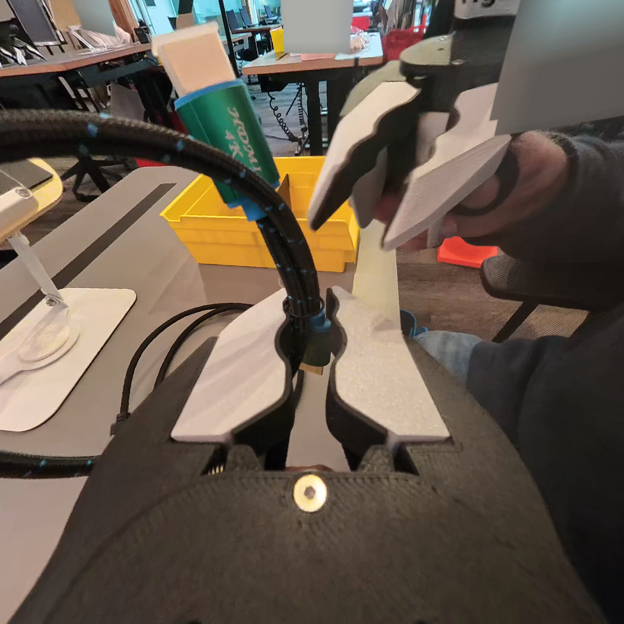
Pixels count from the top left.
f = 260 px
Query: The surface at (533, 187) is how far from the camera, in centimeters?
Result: around 17.4 cm
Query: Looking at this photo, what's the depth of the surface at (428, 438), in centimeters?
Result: around 6.2 cm
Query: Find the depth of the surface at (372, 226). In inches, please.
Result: around 19.8 in
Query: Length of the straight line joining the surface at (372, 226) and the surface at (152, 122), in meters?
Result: around 3.304 m
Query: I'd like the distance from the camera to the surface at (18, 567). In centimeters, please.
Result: around 22.5 cm
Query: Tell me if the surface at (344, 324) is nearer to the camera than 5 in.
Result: yep
